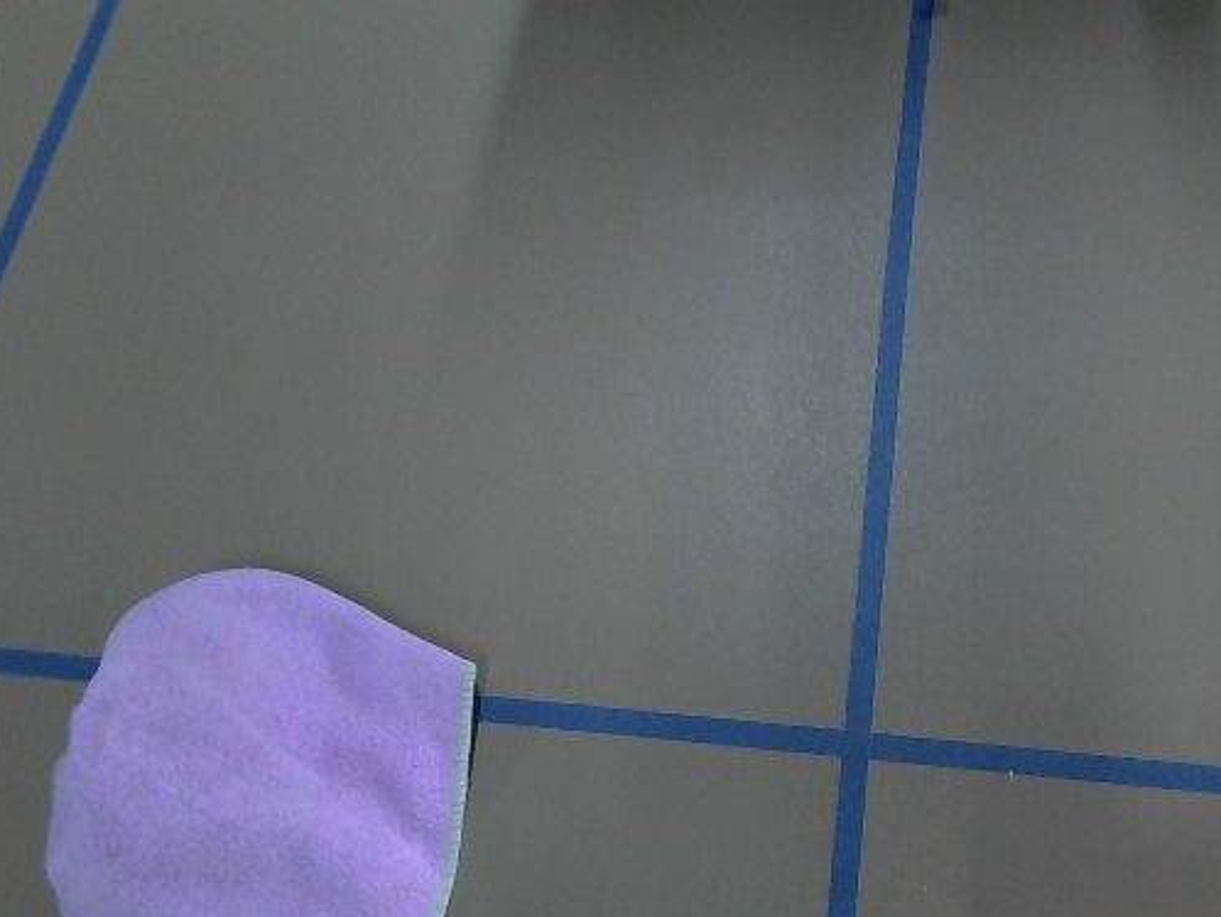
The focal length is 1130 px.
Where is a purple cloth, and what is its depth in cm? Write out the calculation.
Pixel: (261, 802)
Opposite edges: (72, 738), (459, 835)
Span in pixels = sqrt((459 - 72)**2 + (835 - 738)**2) = 399 px
Physical span ~ 13.0 cm
Distance from the camera = focal length * physical span / span in pixels = 1130 * 13.0 / 399 = 36.8 cm
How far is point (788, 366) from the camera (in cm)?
47.6
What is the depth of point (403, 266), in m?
0.499
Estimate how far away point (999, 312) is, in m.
0.482
